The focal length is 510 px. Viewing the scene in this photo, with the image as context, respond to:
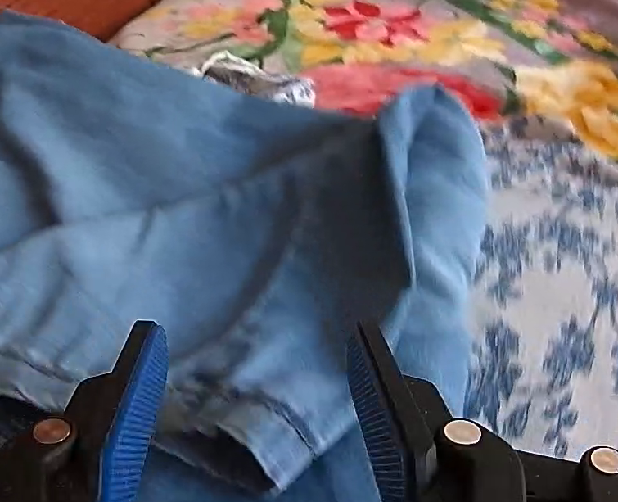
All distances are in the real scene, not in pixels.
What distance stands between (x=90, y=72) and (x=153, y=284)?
0.430 ft

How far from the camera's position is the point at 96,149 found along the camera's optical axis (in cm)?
23.5

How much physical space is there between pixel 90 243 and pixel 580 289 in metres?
0.237

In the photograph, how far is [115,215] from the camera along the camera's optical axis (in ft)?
0.720

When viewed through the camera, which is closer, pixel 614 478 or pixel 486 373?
pixel 614 478

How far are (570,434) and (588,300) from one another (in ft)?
0.237

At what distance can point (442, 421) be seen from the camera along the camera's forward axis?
8.4cm

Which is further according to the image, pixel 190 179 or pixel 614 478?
pixel 190 179

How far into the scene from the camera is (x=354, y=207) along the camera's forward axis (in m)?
0.216

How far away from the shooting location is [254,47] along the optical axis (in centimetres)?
87.5

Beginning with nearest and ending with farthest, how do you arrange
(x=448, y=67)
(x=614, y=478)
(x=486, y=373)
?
(x=614, y=478), (x=486, y=373), (x=448, y=67)

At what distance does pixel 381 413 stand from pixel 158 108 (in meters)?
0.207

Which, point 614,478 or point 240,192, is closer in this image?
point 614,478

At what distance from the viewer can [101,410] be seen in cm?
8.2

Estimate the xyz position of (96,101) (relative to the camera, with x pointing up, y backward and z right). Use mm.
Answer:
(77, -244, -109)

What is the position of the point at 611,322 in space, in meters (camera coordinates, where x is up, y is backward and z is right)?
(-0.038, -0.227, 0.153)

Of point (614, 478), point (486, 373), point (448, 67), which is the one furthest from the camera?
point (448, 67)

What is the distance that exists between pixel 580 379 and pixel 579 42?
92.7cm

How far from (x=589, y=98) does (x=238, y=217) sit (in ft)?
2.621

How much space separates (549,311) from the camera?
236mm

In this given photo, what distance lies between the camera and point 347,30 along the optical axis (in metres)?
0.917

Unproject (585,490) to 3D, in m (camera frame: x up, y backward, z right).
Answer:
(-0.038, -0.067, 0.045)

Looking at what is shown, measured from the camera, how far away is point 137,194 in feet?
0.756
